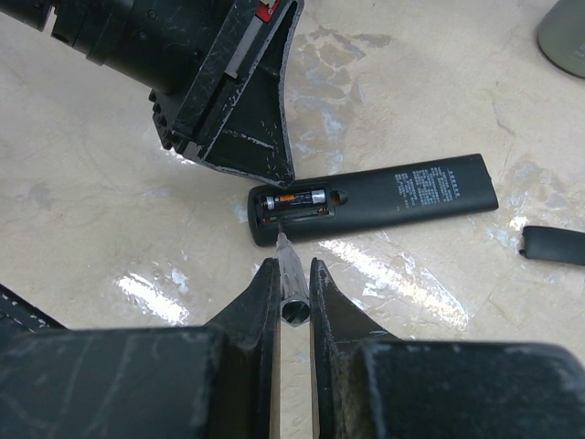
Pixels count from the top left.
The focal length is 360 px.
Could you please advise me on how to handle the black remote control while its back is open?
Hold it steady and avoid pressing hard on the metal contacts in the open compartment.
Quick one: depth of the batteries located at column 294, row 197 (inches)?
10.4 inches
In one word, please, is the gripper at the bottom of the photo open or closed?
Closed
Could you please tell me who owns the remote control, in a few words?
I can't tell from the photo.
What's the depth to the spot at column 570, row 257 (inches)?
10.3 inches
